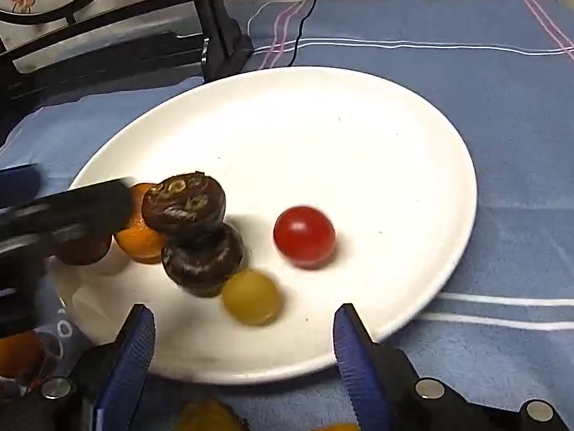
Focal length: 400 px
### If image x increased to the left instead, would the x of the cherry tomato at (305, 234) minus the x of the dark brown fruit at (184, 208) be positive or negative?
negative

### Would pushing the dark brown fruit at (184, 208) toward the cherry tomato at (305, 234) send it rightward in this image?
yes

